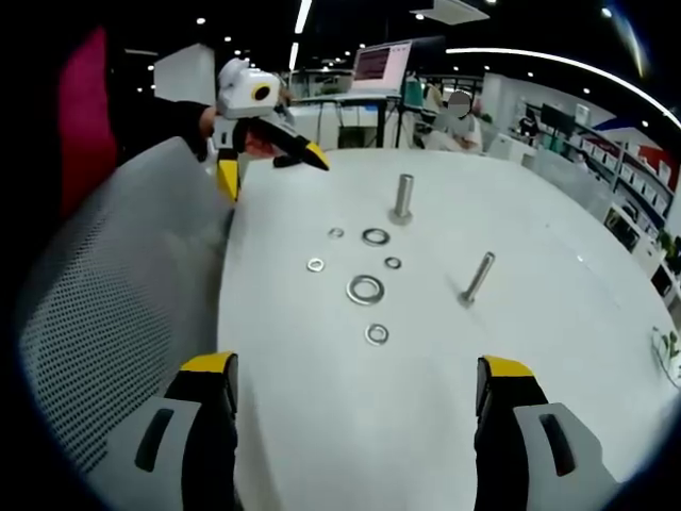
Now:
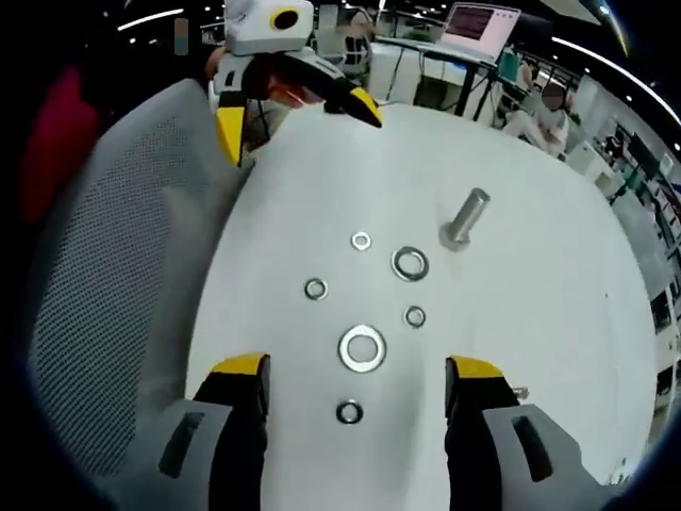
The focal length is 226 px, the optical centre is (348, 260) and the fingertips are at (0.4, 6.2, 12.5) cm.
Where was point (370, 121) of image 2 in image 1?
[319, 166]
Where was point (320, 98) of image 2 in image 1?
[284, 152]
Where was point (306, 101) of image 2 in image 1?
[273, 154]
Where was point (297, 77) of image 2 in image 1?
[267, 136]
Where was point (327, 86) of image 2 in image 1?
[288, 143]
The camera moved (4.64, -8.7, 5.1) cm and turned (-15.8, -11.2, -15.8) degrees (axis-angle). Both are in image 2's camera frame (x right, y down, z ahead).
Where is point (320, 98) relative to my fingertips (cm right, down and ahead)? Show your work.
Match in image 1: (284, 152)
Lens distortion: too large to triangulate
Depth ~ 18.6 cm
Right of the camera ~ -2.8 cm
Down from the camera ~ -16.5 cm
From the fingertips = (right, down, depth) - fingertips = (-2.8, -16.5, 18.6) - (0.4, 6.2, 12.5) = (-3.2, -22.7, 6.1) cm
Would the fingertips close on that exact spot? no
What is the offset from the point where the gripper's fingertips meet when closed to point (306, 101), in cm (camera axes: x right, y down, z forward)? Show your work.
Match in image 1: (273, 154)
Lens distortion: too large to triangulate
Depth ~ 20.6 cm
Right of the camera ~ -4.7 cm
Down from the camera ~ -17.9 cm
From the fingertips = (right, down, depth) - fingertips = (-4.7, -17.9, 20.6) - (0.4, 6.2, 12.5) = (-5.1, -24.1, 8.1) cm
Would the fingertips close on that exact spot? no
